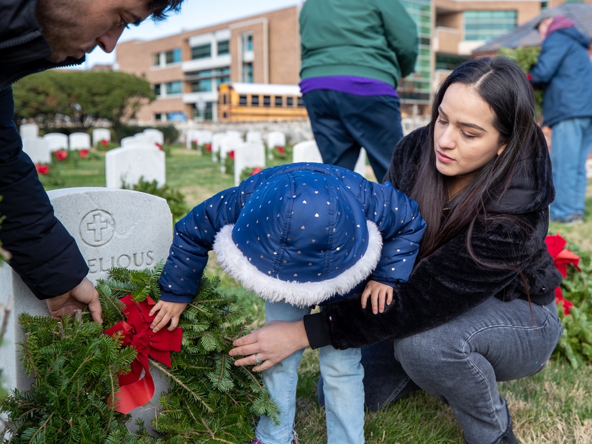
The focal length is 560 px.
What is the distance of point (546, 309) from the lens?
84.2 inches

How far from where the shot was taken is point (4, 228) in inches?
59.6

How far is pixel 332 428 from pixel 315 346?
35 centimetres

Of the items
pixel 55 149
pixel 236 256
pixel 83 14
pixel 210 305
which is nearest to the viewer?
pixel 83 14

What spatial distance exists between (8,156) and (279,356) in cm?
102

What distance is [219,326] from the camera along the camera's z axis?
1.99m

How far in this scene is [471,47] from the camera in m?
45.4

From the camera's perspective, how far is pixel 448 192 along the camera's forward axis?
2.10 m

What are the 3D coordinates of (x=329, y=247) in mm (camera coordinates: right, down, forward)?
(93, 71, 1582)

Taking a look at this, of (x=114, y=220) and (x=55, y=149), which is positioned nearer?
(x=114, y=220)

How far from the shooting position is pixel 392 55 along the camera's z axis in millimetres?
4017

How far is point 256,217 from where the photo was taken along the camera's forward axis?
1.60m

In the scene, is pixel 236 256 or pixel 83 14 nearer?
pixel 83 14

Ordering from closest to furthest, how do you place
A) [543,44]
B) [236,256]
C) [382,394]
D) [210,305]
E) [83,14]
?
[83,14] < [236,256] < [210,305] < [382,394] < [543,44]

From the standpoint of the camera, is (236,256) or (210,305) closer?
(236,256)

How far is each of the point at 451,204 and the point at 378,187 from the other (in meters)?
0.33

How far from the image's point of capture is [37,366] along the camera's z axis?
1705mm

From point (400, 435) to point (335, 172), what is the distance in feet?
3.45

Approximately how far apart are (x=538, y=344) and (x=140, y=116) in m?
59.2

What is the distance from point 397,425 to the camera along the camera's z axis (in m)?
2.21

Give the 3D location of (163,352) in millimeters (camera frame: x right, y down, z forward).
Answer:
(-448, 440, 1902)

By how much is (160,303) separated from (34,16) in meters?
0.97

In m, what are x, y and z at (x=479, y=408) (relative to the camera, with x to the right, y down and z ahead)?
(0.62, 0.63, 1.92)
